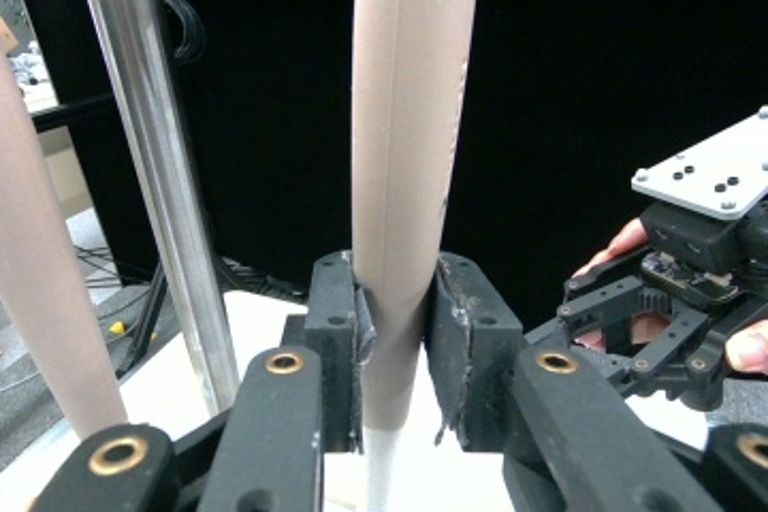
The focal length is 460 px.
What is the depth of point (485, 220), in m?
1.144
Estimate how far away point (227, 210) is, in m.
1.471
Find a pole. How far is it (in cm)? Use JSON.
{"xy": [158, 193], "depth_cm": 14.5}
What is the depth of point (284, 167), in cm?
130.2
